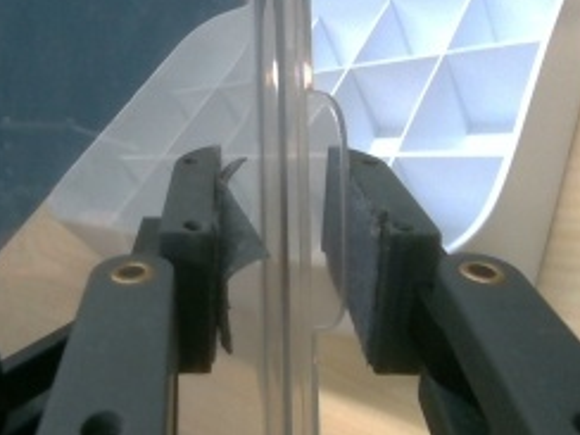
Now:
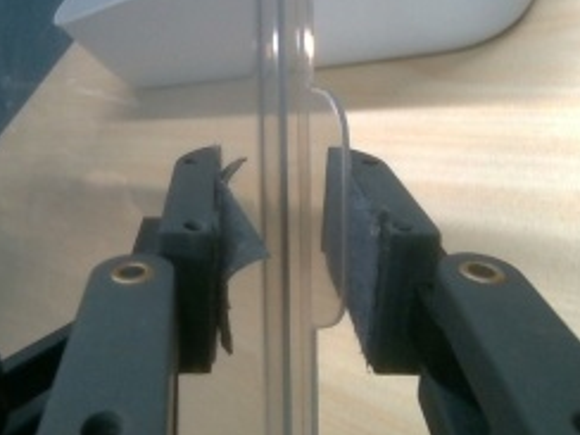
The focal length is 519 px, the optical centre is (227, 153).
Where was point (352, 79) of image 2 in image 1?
[339, 349]
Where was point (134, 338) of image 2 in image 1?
on the gripper
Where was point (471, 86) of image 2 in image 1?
hidden
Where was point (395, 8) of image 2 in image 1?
hidden
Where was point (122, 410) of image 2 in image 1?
on the gripper
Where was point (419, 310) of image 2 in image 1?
on the gripper
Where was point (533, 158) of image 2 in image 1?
out of view
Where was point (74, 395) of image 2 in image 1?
on the gripper
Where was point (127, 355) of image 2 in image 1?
on the gripper
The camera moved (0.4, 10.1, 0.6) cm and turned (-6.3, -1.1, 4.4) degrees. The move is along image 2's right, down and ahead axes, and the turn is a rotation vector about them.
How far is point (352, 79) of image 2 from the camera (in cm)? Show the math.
In image 1: (339, 349)
Lens distortion: small
Corrected for the turn = (339, 349) rotated by (6.3, 1.1, -4.4) degrees = (358, 278)
Disparity in y = 278 - 79 = 199 px
Pixels from centre = 278 - 153 = 125 px
Depth = (focal length · move down - pixels from centre · move ahead) / disparity = (519 · 10.1 - 125 · 0.6) / 199 = (5241.9 - 75) / 199 = 5166.9 / 199 = 26.0 cm
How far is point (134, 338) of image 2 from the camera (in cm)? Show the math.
In image 1: it moves with the camera, so can't triangulate
Depth by eye ≈ 5.8 cm
